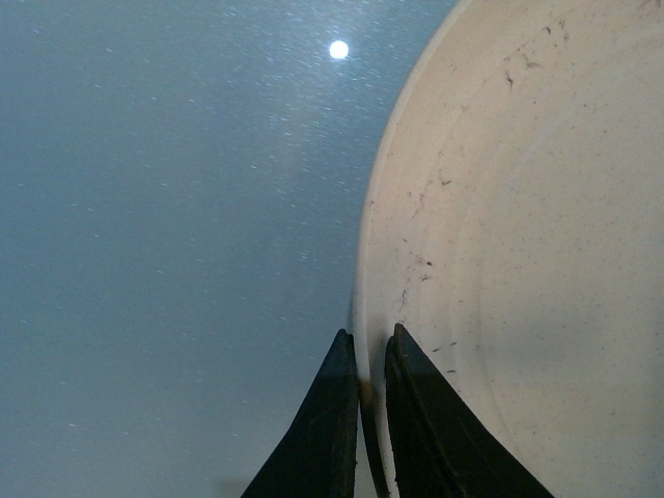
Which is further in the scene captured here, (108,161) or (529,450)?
(108,161)

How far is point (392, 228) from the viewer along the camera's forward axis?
0.344 feet

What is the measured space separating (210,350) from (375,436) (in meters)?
0.06

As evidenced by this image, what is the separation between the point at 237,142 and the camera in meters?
0.13

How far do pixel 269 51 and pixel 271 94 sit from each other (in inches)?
0.61

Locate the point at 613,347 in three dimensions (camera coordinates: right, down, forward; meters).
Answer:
(0.076, 0.025, 0.111)

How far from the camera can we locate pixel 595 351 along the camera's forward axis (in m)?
0.11

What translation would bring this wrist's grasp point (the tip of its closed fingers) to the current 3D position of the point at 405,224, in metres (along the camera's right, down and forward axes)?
(0.010, -0.029, 0.005)

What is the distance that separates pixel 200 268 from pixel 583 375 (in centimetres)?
11.4

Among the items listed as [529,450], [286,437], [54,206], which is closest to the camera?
[286,437]

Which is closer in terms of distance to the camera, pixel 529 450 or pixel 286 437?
pixel 286 437

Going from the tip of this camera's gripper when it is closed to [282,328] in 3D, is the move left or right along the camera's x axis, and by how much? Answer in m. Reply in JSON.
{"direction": "left", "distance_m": 0.024}

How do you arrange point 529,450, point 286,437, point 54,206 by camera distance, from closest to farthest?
point 286,437
point 529,450
point 54,206

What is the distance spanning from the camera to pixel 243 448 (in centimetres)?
12.7

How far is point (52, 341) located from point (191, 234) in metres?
0.06

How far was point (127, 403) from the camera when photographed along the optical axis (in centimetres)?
12.8

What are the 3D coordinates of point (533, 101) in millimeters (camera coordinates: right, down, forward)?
(56, -42, 113)

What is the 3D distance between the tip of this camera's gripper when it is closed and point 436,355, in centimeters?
1.9

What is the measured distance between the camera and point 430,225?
108 millimetres

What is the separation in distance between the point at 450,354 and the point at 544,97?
0.246ft

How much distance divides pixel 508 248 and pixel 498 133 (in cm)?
3.1

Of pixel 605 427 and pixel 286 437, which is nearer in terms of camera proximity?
pixel 286 437

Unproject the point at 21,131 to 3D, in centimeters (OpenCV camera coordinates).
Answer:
(-9.9, -3.9, 13.0)

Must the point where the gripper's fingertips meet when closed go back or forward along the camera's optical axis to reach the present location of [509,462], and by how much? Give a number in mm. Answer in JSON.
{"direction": "back", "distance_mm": 39}

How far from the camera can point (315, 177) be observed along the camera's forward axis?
0.12m

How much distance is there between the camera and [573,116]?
114 mm

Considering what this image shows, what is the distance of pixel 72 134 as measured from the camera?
0.13 metres
